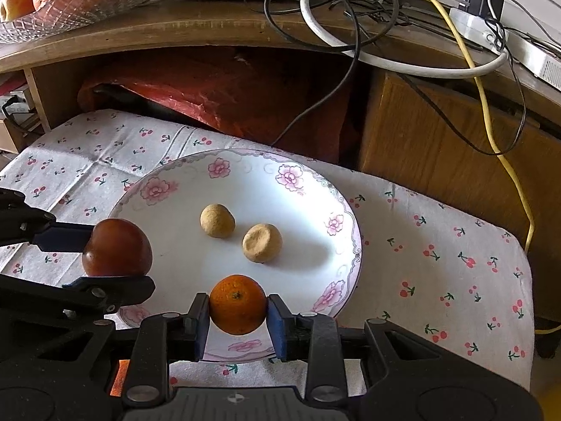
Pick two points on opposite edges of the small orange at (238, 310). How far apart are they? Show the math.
Actual span ≈ 2.9 cm
Endpoints: (238, 274), (238, 335)
Apparent span = 335 − 274 = 61 px
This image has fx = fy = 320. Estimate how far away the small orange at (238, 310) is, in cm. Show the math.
Distance from the camera = focal length × actual span ÷ apparent span = 320 × 2.9 ÷ 61 = 15.2 cm
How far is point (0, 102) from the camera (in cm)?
35.0
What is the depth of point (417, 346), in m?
0.068
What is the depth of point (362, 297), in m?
0.207
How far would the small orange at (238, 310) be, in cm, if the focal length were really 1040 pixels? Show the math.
Distance from the camera = focal length × actual span ÷ apparent span = 1040 × 2.9 ÷ 61 = 49.4 cm
